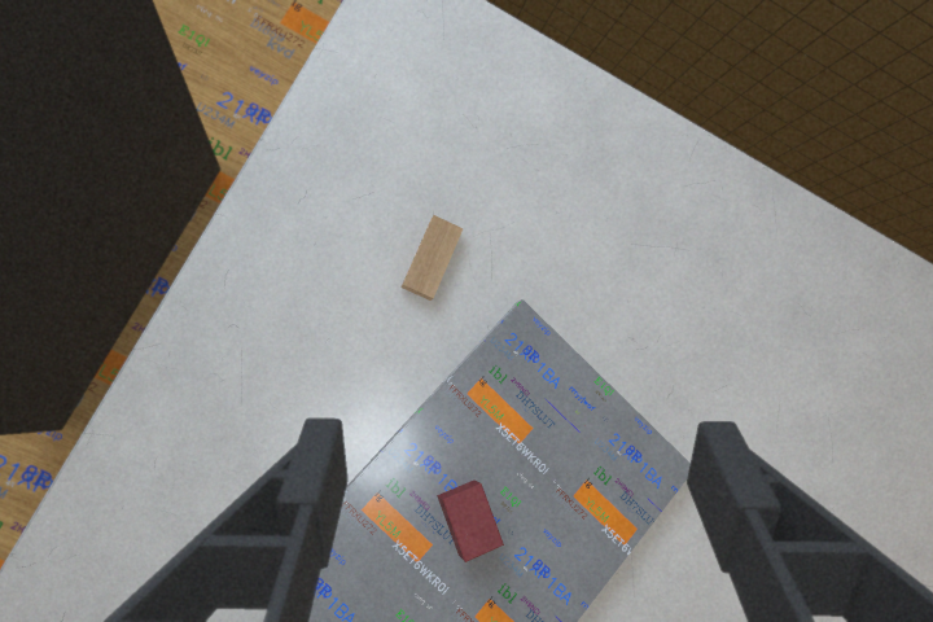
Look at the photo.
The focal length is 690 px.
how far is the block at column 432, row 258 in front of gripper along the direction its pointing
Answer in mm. 304 mm
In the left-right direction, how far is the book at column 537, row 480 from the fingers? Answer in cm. right 3.4 cm
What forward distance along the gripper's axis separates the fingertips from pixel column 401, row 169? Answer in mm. 347 mm
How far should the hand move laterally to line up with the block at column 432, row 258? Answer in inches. left 1.4 in
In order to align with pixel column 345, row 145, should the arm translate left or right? left
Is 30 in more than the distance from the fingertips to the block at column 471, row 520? yep
